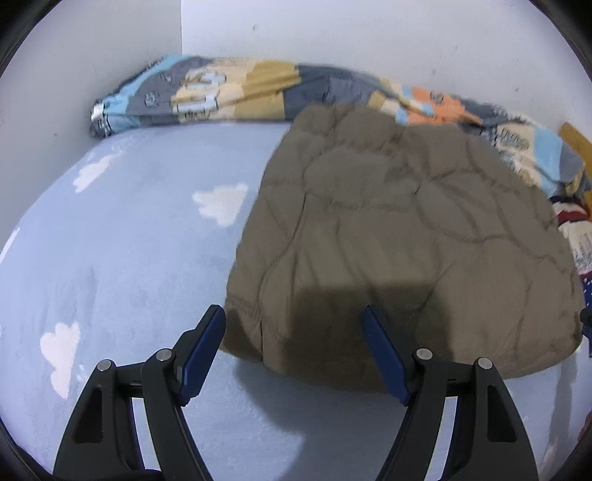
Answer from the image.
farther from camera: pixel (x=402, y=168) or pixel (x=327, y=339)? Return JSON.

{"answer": "pixel (x=402, y=168)"}

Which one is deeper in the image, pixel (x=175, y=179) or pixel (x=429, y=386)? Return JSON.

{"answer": "pixel (x=175, y=179)"}

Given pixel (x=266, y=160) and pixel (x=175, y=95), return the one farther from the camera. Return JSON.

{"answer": "pixel (x=175, y=95)"}

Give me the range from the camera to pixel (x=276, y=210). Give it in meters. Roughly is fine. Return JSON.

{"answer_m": 0.16}

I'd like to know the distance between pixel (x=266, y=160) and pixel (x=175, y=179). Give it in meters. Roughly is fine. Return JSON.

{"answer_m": 0.15}

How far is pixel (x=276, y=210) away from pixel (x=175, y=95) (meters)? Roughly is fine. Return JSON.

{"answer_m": 0.51}

